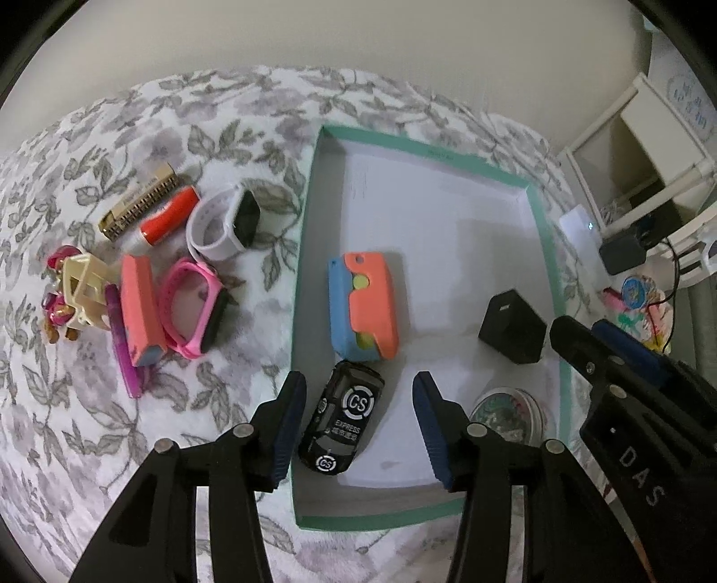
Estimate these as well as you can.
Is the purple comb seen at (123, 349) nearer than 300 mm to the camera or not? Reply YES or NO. YES
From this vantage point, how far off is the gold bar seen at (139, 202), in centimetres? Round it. Close to 16 cm.
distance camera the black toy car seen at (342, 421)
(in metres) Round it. The depth is 0.14 m.
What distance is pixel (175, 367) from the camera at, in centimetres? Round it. I'd estimate 15 cm.
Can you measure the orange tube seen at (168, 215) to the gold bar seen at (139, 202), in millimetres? My estimate is 44 mm.
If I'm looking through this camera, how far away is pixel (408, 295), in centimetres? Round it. Roughly 20 cm from the viewpoint.
